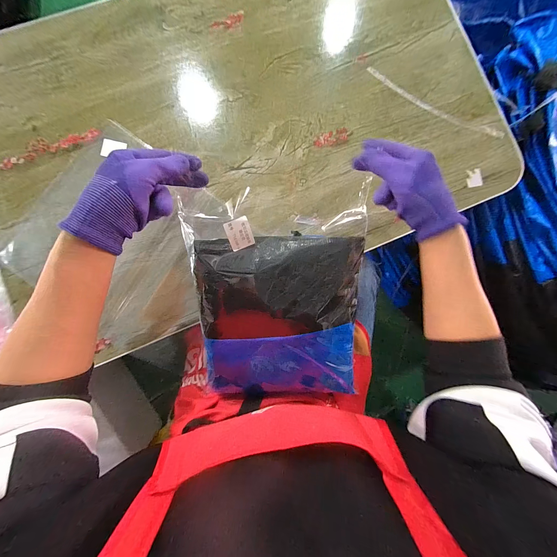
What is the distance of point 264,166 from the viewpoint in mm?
440

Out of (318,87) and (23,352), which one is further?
(318,87)

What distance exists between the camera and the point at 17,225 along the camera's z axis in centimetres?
40.4

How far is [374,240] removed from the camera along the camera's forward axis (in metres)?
0.45

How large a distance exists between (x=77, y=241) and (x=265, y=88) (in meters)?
0.41

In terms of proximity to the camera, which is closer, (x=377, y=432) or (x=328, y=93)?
(x=377, y=432)

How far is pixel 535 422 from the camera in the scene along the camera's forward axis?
23.5 centimetres

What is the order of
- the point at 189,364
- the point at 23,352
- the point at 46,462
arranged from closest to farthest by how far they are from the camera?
1. the point at 46,462
2. the point at 23,352
3. the point at 189,364

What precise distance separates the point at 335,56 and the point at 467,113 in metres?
0.27

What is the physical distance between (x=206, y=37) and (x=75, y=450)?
64.1 cm

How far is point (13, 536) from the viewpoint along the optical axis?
158 mm

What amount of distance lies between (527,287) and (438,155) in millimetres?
347

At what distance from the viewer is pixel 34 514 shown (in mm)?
174

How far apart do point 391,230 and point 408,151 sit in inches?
6.36

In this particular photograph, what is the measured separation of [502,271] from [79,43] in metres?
0.94

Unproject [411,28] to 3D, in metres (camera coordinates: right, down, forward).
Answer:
(0.257, -0.482, 0.476)

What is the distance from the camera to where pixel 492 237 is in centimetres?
53.5

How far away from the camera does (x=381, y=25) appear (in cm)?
47.1

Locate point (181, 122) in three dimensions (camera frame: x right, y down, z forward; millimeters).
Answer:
(-172, -277, 436)

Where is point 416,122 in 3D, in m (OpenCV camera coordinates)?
(0.260, -0.295, 0.465)

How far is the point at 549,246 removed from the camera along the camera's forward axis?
0.50 meters

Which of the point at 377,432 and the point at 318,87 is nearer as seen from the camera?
the point at 377,432

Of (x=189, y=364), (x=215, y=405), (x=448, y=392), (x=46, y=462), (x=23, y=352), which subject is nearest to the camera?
(x=46, y=462)
